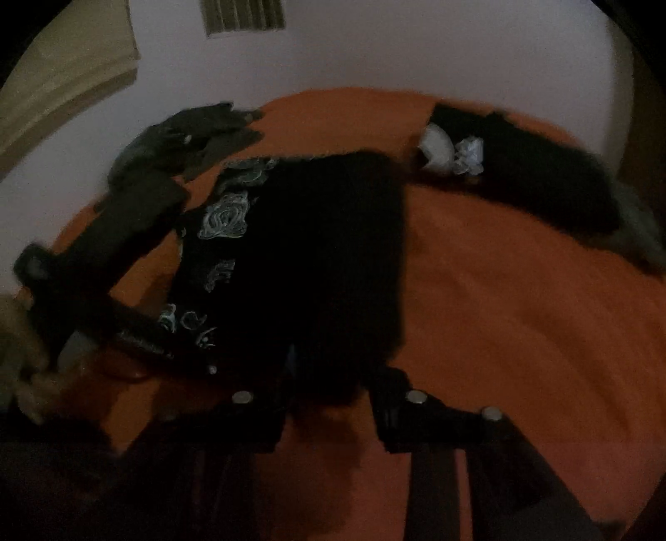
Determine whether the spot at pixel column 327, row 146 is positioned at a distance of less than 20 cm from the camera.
no
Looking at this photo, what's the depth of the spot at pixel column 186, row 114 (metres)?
0.470 m
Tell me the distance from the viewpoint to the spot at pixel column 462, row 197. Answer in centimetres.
31.9 cm
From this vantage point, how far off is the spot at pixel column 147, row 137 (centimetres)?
41.8 cm
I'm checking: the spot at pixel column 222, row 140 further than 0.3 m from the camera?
yes
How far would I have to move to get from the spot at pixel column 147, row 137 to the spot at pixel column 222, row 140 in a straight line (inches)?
7.9 in
